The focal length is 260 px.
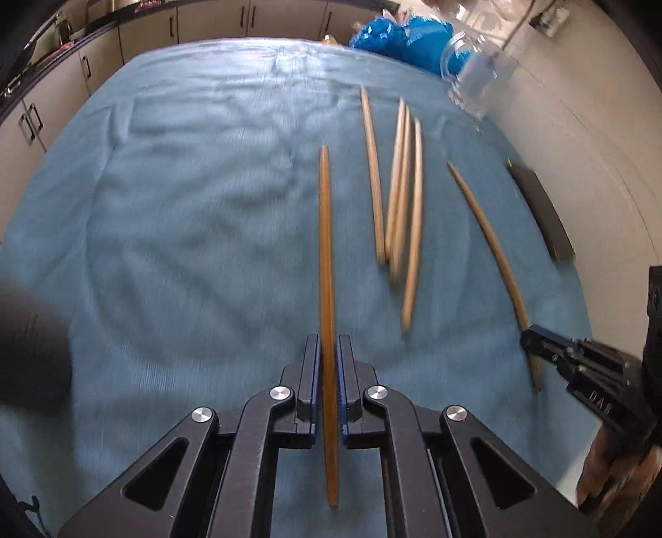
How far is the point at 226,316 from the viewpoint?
125 millimetres

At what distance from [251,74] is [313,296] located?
0.281 m

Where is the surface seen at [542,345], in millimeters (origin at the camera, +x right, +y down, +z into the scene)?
(167, 53, 140)

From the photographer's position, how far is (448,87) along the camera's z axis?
1.190 ft

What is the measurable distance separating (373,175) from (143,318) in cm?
18.7

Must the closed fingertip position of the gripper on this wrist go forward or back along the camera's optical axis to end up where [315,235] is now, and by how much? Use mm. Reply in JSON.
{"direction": "forward", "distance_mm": 26}

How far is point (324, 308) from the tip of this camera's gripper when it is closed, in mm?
19

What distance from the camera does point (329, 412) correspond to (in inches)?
4.38

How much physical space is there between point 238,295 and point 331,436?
0.089 meters

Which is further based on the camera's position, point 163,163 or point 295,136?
point 295,136

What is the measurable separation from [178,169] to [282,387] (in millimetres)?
167

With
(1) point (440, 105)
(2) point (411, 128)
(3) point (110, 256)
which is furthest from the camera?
(1) point (440, 105)

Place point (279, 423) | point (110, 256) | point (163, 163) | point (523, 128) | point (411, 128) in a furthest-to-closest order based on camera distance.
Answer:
point (523, 128) > point (411, 128) > point (163, 163) > point (110, 256) > point (279, 423)

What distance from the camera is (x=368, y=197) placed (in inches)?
7.08

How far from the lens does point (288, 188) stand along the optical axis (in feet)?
0.543

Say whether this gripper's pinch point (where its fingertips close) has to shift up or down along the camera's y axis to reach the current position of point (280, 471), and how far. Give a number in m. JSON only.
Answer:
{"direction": "down", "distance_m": 0.063}

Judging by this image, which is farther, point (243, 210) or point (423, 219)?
point (423, 219)

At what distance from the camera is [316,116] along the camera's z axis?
8.17 inches

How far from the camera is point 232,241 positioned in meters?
0.142

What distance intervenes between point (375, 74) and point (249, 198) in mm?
317

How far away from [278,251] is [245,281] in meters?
0.026

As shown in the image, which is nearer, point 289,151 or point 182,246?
point 182,246

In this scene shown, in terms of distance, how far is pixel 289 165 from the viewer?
0.174 meters

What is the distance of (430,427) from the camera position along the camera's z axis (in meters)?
0.062

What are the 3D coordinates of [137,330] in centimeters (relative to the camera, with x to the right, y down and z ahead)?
(-10.4, 3.0, 10.8)

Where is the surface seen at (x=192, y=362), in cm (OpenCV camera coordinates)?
(-7.0, 4.4, 11.1)

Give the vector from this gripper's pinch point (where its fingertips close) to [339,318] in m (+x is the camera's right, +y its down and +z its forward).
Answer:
(0.006, -0.012, 0.009)
